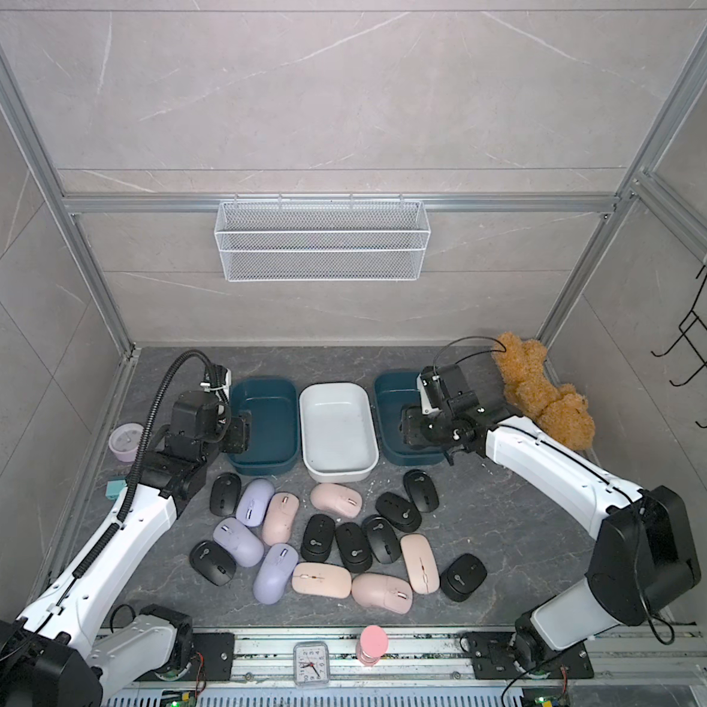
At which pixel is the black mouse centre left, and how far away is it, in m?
(319, 531), 0.871 m
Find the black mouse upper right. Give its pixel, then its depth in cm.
(397, 513), 89.9 cm
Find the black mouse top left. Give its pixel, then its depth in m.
(225, 492), 0.922 m
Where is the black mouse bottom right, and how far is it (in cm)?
(462, 574), 81.7 cm
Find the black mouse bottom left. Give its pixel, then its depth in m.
(217, 566), 0.827 m
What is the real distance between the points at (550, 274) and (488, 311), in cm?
17.1
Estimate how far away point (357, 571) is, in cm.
83.7
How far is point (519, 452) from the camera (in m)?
0.56
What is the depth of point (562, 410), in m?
0.97
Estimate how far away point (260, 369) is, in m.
1.18
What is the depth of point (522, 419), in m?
0.60
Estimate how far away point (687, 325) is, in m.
0.79
